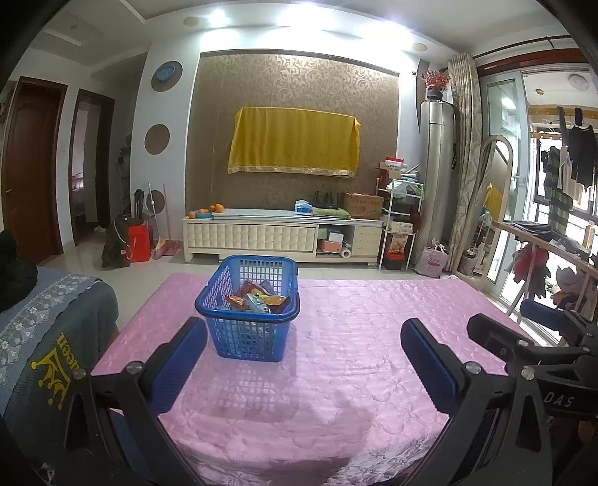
farther object (the spot at pixel (392, 147) | the bench at (355, 374)): the spot at pixel (392, 147)
farther object (the spot at pixel (207, 379) | the spot at pixel (384, 220)): the spot at pixel (384, 220)
farther object (the spot at pixel (189, 152) | the spot at pixel (499, 228)): the spot at pixel (189, 152)
the spot at pixel (476, 118) observed depth: 1.4 metres
Distance (the spot at pixel (384, 220), the bench at (355, 374)): 1.7 metres
range to the spot at pixel (304, 99): 1.8 metres
